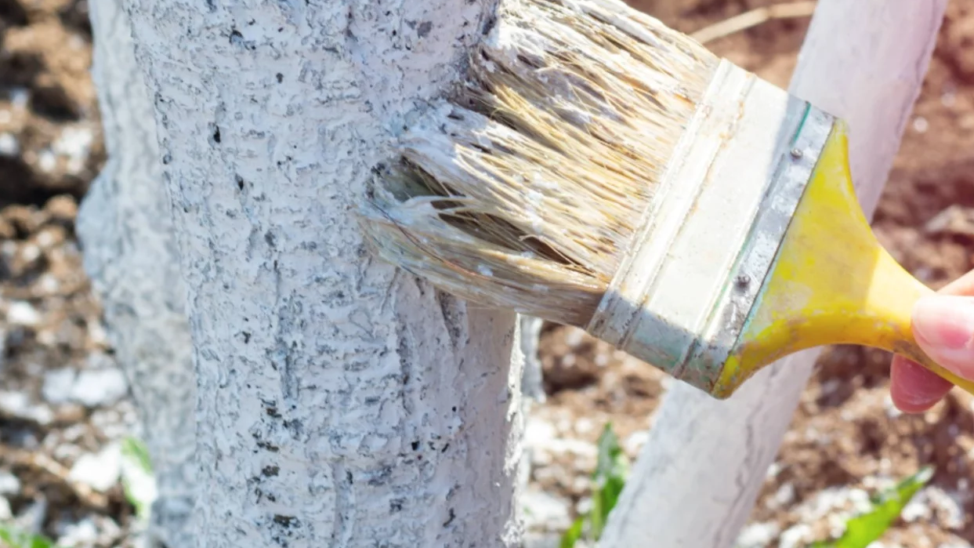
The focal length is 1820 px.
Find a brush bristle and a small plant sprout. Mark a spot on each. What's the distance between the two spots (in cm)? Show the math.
Brush bristle: at (540, 151), depth ≈ 45.1 cm
Small plant sprout: at (862, 528), depth ≈ 67.3 cm
Gap in the image plane ≈ 17.1 cm
Depth gap = 67.3 - 45.1 = 22.2 cm
Total distance = sqrt(gap in the image plane^2 + depth gap^2) = sqrt(17.1^2 + 22.2^2) = 28.0 cm
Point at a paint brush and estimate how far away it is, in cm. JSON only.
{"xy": [700, 228], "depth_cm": 45.7}
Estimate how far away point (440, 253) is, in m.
0.43
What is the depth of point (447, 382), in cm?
46.7
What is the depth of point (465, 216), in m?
0.44
